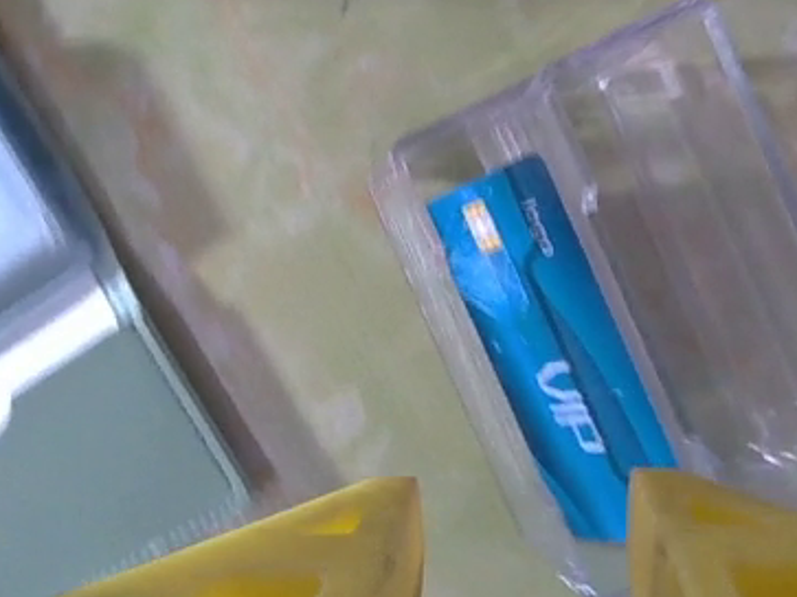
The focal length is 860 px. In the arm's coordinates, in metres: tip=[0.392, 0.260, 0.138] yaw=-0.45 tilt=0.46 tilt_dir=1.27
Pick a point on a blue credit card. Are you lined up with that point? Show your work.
Blue credit card: pixel (563, 365)
Where the gripper would land: (552, 360)
Error right in the image ≈ 0.001 m
Error up in the image ≈ 0.000 m
Image right, in the arm's axes = (cos(yaw), sin(yaw)) = (cos(-0.45), sin(-0.45)) = (0.900, -0.435)
Image up, in the arm's axes = (-sin(yaw), cos(yaw)) = (0.435, 0.900)
Move = error right × image right + error up × image up = 0.001 × (0.900, -0.435) + 0.000 × (0.435, 0.900) = (0.001, 0.000) m
Target = tip + move = (0.392, 0.260) + (0.001, 0.000) = (0.393, 0.260) m
Distance to move = √(0.001² + 0.000²) = 0.001 m
Lined up (within 0.02 m)? 0.001 < 0.02, so yes
